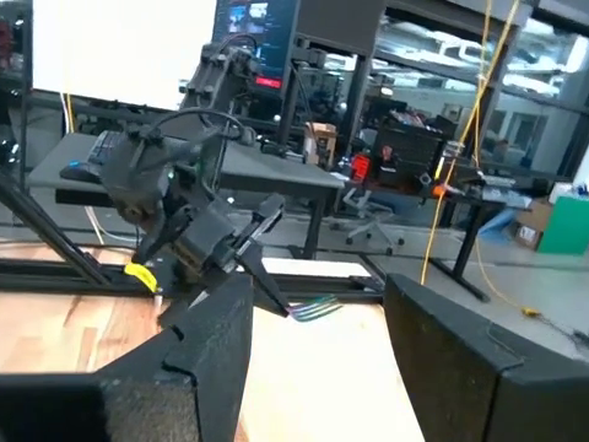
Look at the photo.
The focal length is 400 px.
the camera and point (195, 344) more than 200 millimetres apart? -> No.
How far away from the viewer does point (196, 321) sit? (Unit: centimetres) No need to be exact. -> Close to 7 centimetres.
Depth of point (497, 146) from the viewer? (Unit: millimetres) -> About 4770 millimetres from the camera.
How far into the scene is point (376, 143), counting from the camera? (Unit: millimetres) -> About 2335 millimetres from the camera.
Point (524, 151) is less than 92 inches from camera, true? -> No.
